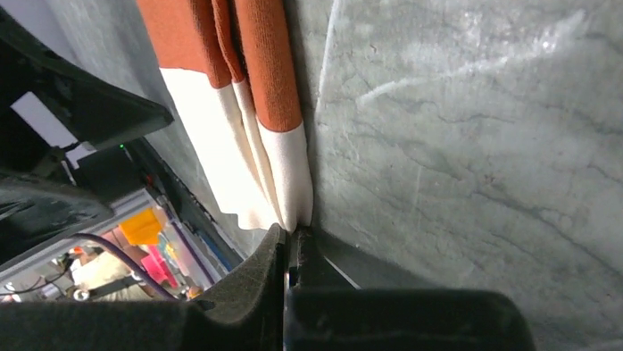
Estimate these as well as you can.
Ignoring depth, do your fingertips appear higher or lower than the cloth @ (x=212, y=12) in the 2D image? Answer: lower
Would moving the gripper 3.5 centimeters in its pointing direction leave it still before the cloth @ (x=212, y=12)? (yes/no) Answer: no
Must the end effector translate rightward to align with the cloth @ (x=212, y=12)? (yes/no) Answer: no
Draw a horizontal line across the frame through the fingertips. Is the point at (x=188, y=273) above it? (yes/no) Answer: no
